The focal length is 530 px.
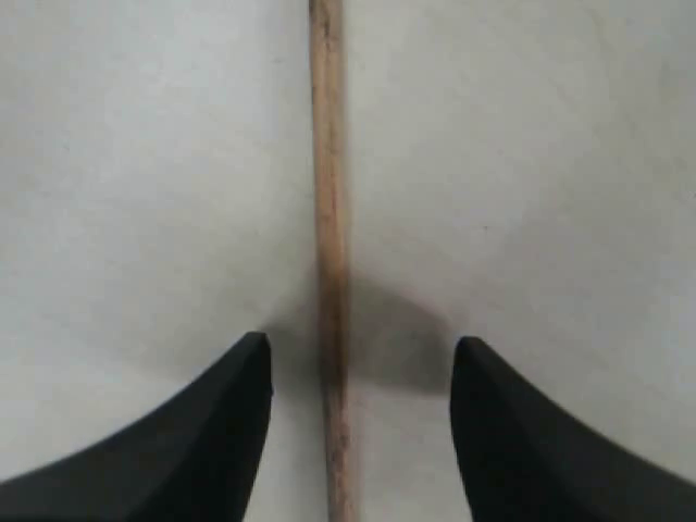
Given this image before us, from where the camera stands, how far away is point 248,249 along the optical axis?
113mm

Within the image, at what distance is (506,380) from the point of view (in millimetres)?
95

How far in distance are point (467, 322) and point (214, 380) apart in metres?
0.054

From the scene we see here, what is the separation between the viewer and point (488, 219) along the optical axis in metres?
0.109

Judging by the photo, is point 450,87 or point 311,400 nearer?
point 450,87

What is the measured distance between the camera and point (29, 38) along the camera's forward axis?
10.3 centimetres

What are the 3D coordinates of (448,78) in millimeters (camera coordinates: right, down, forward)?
(19, -31, 102)

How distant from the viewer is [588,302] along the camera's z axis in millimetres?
113

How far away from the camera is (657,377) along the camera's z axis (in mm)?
117

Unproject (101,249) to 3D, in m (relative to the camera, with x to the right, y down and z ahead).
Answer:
(-0.052, 0.002, 0.115)

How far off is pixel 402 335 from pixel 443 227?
1.00 inches

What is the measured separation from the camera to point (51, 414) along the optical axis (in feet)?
0.414

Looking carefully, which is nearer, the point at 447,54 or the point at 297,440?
the point at 447,54

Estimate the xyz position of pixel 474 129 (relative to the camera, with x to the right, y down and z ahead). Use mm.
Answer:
(25, -21, 104)

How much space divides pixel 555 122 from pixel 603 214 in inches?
0.84

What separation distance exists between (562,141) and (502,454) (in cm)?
5.9

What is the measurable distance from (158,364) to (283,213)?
46mm

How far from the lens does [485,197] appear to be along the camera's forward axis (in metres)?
0.108

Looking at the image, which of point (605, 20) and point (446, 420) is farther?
point (446, 420)

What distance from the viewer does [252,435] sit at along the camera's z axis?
102 mm

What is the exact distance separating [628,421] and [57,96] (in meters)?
0.138
